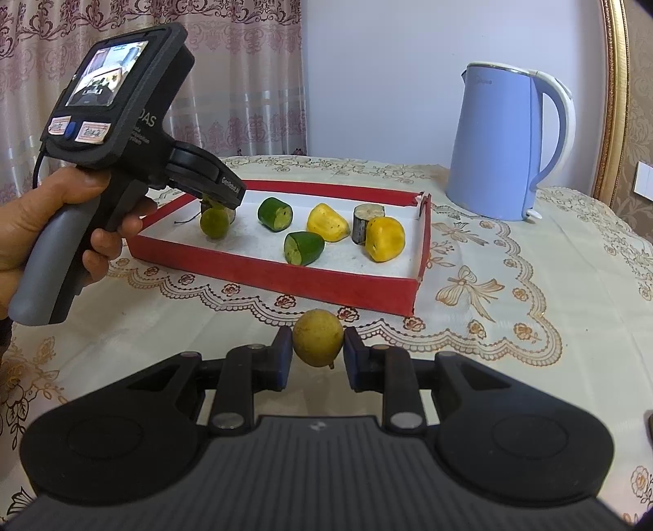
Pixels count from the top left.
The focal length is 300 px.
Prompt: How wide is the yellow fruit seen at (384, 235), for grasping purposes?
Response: 40 millimeters

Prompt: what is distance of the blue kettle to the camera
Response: 369 millimeters

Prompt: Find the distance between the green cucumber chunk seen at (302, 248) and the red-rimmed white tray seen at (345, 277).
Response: 69 millimeters

